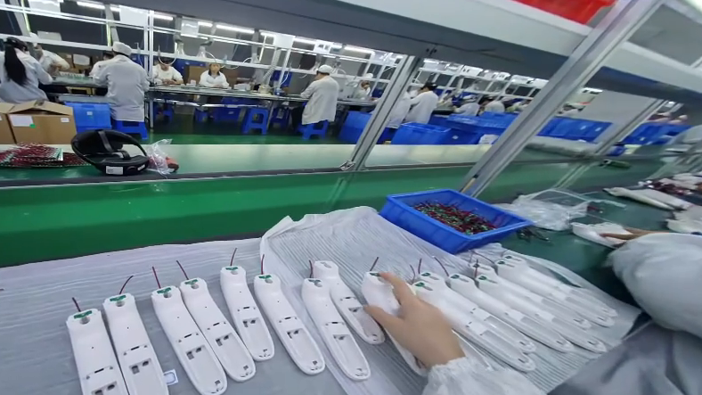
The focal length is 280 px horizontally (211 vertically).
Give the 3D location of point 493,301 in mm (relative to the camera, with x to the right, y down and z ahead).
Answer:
(183, 200, 543)

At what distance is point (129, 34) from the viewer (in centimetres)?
247.9

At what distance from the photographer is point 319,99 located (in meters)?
4.258

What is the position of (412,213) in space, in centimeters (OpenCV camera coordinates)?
(10.5, 4.2, 68.0)

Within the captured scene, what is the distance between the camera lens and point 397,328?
1.178 feet

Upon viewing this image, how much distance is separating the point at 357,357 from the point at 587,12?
0.860 metres

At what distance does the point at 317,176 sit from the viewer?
3.330ft

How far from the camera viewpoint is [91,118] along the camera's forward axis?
71.03 inches

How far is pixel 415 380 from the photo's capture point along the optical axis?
353 mm

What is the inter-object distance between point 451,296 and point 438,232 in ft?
0.595

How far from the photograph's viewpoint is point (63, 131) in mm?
1104

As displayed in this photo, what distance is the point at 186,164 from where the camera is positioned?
3889mm

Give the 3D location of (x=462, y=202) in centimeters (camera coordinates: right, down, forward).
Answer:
(23.1, 1.7, 86.4)

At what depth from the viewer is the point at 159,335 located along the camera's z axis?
255 millimetres
